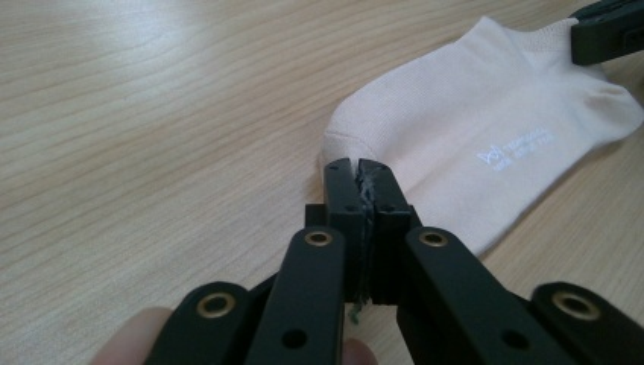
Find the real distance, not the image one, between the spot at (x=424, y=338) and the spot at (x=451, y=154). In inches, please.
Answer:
approx 3.4 in
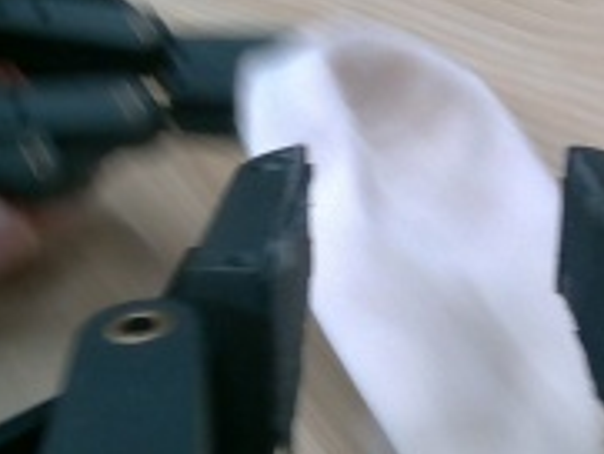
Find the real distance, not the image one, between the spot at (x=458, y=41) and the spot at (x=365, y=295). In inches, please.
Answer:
approx 5.7 in
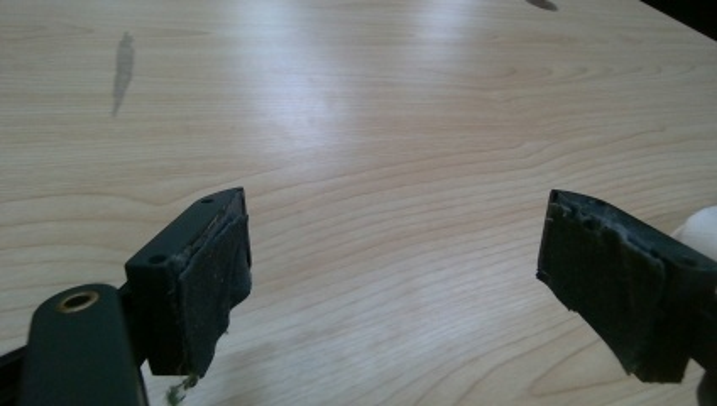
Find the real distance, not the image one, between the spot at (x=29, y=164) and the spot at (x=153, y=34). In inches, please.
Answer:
approx 5.2 in
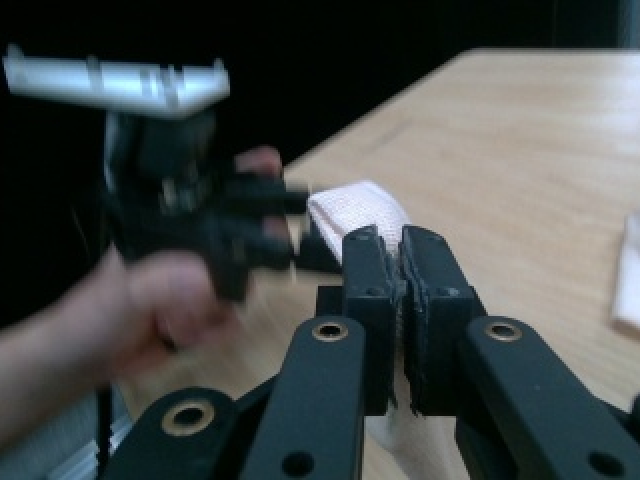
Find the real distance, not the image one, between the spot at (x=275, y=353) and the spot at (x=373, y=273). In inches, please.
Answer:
approx 8.5 in
